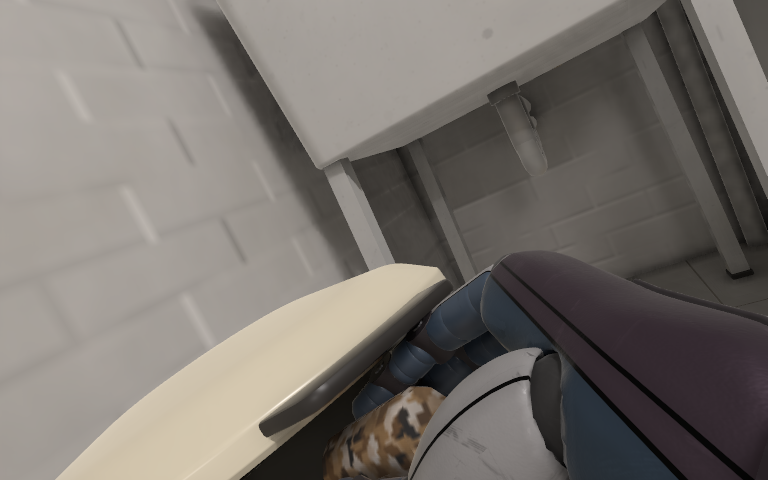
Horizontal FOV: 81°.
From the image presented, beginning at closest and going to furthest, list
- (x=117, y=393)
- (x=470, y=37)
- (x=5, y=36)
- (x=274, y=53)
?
(x=117, y=393), (x=5, y=36), (x=470, y=37), (x=274, y=53)

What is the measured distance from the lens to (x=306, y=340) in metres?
0.149

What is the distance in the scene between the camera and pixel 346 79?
574mm

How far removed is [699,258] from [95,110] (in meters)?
1.163

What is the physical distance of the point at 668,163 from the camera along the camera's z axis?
0.991 meters

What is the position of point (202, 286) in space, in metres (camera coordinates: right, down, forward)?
(-0.200, 0.051, 0.493)

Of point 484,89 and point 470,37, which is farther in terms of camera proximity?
point 484,89

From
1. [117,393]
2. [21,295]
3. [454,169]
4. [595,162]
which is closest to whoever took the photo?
[21,295]

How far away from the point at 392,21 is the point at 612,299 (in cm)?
53.4

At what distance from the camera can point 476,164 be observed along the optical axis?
113.4 centimetres

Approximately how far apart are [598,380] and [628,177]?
1113 mm

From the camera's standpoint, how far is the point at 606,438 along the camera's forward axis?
0.056 meters

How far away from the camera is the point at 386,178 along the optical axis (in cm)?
106.5

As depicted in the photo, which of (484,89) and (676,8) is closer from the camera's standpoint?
(484,89)

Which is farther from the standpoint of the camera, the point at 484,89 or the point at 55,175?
the point at 484,89

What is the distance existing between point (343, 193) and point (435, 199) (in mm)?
421

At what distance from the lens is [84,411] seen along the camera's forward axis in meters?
0.352

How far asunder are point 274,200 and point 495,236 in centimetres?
68.2

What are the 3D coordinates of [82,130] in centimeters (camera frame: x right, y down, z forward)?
(-29.6, -10.7, 43.8)

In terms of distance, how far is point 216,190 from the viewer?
0.566 metres

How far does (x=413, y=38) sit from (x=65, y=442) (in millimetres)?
517

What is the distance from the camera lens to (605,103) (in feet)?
3.283

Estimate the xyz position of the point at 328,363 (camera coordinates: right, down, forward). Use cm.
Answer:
(-1.7, 3.8, 13.8)
